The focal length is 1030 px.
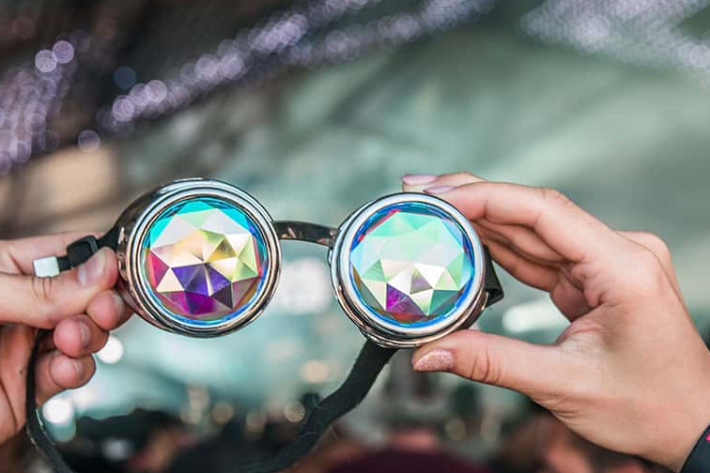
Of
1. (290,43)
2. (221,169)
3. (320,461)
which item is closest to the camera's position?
(320,461)

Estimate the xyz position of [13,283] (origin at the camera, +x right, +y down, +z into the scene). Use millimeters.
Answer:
(-341, 47, 1018)

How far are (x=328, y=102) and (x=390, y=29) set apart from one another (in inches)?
31.9

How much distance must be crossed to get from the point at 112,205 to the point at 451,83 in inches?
86.0

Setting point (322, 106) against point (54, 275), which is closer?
point (54, 275)

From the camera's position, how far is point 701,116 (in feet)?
20.9

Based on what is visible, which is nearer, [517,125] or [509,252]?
[509,252]

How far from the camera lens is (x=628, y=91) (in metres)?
6.43

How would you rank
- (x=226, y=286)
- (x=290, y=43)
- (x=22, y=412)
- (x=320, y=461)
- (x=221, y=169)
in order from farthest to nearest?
(x=221, y=169)
(x=290, y=43)
(x=320, y=461)
(x=22, y=412)
(x=226, y=286)

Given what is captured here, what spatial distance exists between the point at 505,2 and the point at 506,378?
549 centimetres

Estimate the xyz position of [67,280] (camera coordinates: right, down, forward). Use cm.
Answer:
(-29, 4, 102)

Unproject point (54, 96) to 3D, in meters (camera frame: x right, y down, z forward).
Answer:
(-1.24, -0.58, 4.24)

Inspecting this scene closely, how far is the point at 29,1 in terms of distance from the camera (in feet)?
11.3

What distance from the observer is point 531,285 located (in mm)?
1114

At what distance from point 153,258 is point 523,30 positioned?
18.6 ft

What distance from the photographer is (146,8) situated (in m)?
3.74

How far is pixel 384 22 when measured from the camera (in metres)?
5.43

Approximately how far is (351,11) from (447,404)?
200 centimetres

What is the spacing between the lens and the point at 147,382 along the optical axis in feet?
23.1

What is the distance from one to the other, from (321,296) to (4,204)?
2.01m

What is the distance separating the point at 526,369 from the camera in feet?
3.24

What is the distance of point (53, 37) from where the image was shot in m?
3.77

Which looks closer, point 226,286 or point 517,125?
point 226,286
